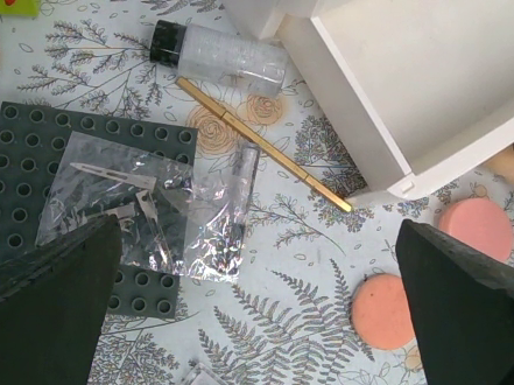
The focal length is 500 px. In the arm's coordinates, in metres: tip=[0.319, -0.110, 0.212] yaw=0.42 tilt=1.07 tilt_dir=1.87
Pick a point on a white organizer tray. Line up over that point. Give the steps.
White organizer tray: pixel (452, 57)
Where the gripper would land: (203, 250)
Offset right in the image ≈ 0.198 m
Offset up in the image ≈ 0.154 m
Image right, in the arm's axes = (cos(yaw), sin(yaw)) = (cos(0.42), sin(0.42)) = (0.913, 0.408)
Image up, in the arm's axes = (-sin(yaw), cos(yaw)) = (-0.408, 0.913)
Move = offset right * image right + offset up * image up = 0.198 * (0.913, 0.408) + 0.154 * (-0.408, 0.913) = (0.118, 0.221) m
Target = tip + move = (0.319, -0.110) + (0.118, 0.221) = (0.437, 0.111) m
Distance to move = sqrt(0.118^2 + 0.221^2) = 0.251 m
Lined up to begin with (within 0.02 m)? 0.251 >= 0.02, so no
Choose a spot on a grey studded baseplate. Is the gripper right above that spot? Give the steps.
Grey studded baseplate: pixel (37, 127)
Where the gripper would land: (203, 250)
Offset right in the image ≈ -0.107 m
Offset up in the image ≈ 0.077 m
Image right, in the arm's axes = (cos(yaw), sin(yaw)) = (cos(0.42), sin(0.42)) = (0.913, 0.408)
Image up, in the arm's axes = (-sin(yaw), cos(yaw)) = (-0.408, 0.913)
Move = offset right * image right + offset up * image up = -0.107 * (0.913, 0.408) + 0.077 * (-0.408, 0.913) = (-0.129, 0.027) m
Target = tip + move = (0.319, -0.110) + (-0.129, 0.027) = (0.190, -0.083) m
Distance to move = sqrt((-0.129)^2 + 0.027^2) = 0.132 m
Lined up (within 0.02 m)? 0.132 >= 0.02, so no
